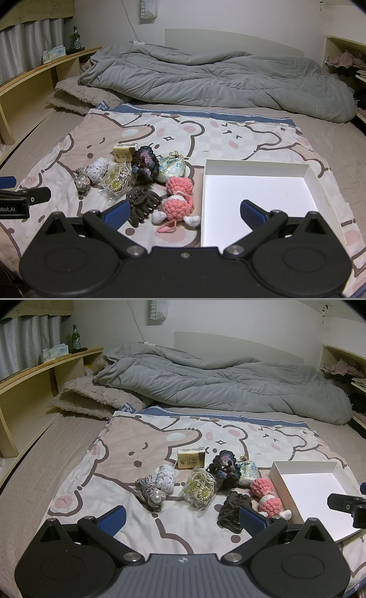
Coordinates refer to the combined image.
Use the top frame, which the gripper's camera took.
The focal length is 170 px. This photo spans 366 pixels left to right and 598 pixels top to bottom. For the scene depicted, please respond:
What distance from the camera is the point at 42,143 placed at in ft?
1.82

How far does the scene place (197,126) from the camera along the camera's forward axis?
0.63 m

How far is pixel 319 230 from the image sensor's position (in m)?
0.06

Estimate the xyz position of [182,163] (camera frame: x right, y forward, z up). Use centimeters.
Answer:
(-1.1, 43.6, -1.1)

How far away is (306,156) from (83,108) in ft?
3.35

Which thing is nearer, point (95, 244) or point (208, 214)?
point (95, 244)

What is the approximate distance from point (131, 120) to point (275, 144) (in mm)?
571

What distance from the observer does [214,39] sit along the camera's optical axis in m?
1.05

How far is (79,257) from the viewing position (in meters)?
0.04

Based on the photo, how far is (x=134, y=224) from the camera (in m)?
0.33

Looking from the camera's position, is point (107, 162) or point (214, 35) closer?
point (107, 162)

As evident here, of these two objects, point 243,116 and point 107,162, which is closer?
point 107,162

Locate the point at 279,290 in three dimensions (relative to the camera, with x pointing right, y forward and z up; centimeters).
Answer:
(2.7, 3.3, -3.8)

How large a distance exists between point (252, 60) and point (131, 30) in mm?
966

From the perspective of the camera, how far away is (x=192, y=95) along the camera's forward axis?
815mm

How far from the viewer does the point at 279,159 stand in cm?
49.3

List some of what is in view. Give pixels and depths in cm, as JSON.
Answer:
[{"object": "bear-print blanket", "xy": [183, 135], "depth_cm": 58.8}, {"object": "small yellow carton", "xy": [124, 151], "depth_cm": 46.5}, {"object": "white box", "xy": [261, 190], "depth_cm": 40.3}]

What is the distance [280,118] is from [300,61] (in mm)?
642
